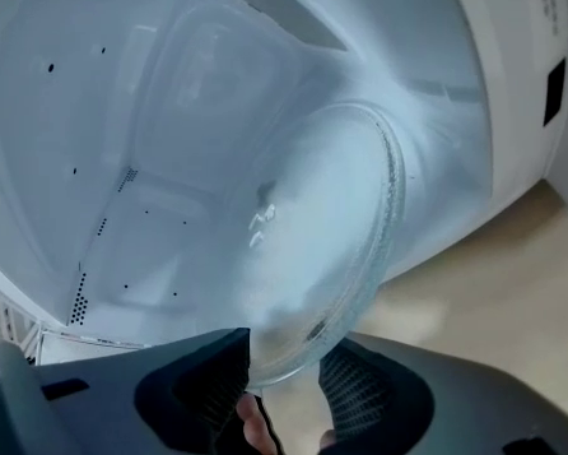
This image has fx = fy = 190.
The spot at <283, 87> is how far from the camera (mm)? Digits only. -> 218
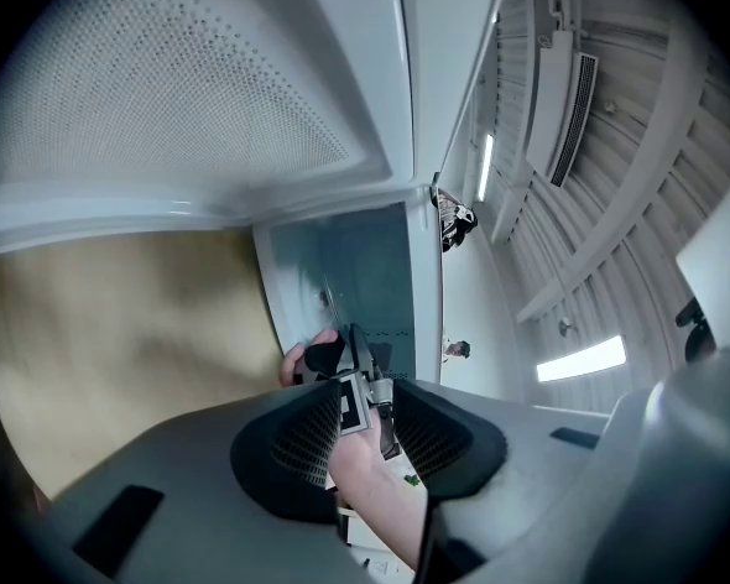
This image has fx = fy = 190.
The spot at <262, 326> is how far from the camera (mm)? Digits only. -> 271
